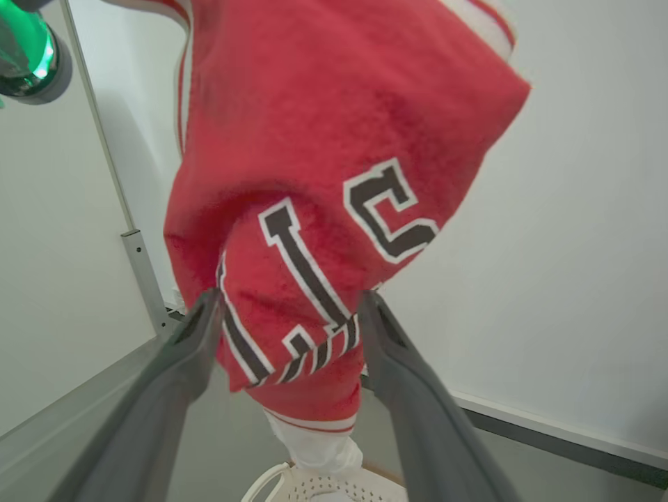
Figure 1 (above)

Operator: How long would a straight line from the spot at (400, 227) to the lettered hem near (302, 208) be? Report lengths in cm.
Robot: 3.2 cm
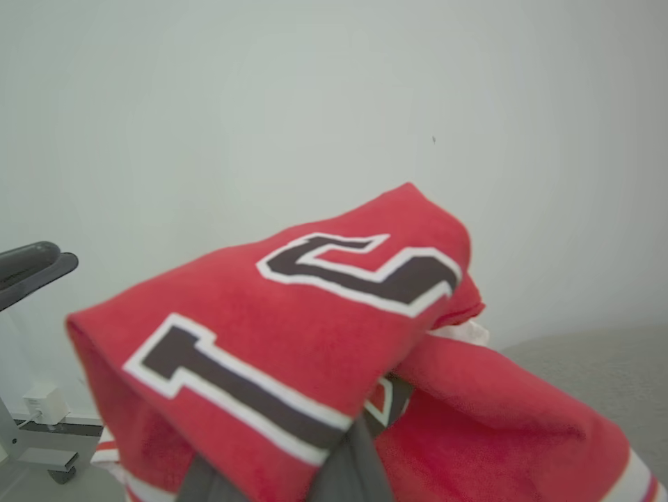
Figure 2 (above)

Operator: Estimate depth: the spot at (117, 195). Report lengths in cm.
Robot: 62.2 cm
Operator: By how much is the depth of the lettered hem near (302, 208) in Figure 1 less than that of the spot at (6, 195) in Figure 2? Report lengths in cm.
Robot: 55.2 cm
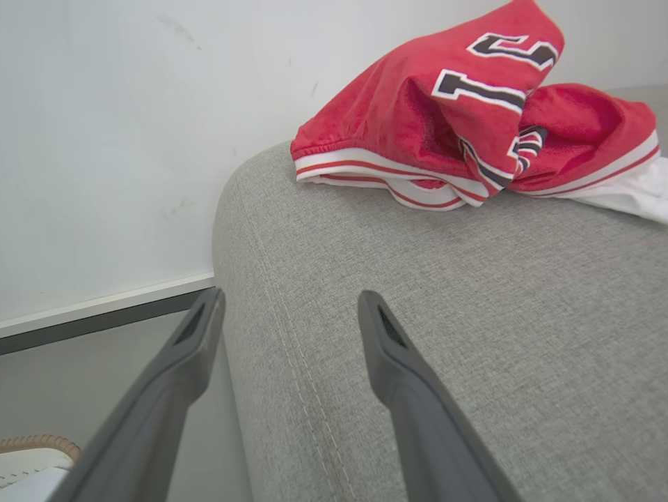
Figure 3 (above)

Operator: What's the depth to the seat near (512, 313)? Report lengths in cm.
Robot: 16.7 cm
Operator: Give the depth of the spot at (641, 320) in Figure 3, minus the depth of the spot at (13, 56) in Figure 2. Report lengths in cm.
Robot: -40.8 cm
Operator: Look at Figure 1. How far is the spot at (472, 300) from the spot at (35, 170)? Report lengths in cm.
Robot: 85.4 cm
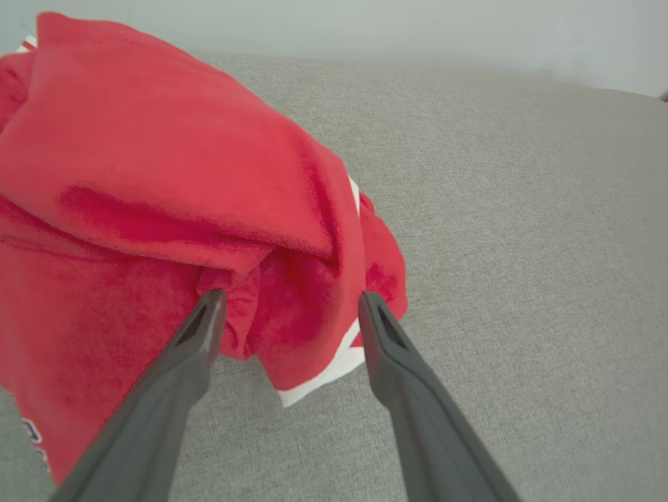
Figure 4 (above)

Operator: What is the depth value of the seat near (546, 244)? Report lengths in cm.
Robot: 27.5 cm
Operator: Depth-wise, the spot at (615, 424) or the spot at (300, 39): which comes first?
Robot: the spot at (615, 424)
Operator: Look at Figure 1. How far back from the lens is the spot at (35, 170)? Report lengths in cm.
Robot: 60.4 cm
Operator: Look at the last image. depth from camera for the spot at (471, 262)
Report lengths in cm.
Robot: 24.2 cm
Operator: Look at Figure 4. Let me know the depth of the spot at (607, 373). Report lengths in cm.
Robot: 23.6 cm
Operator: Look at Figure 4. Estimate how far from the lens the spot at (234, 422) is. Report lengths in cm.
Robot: 15.9 cm
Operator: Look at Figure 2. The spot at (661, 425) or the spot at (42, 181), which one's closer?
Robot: the spot at (661, 425)
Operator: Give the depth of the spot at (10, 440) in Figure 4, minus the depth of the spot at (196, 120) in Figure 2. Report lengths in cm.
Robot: -41.9 cm
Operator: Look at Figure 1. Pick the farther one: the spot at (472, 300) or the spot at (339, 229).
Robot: the spot at (472, 300)
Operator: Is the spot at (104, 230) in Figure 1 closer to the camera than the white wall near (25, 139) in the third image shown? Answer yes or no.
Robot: no
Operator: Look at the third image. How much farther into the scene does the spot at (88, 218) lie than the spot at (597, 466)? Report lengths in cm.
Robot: 33.6 cm
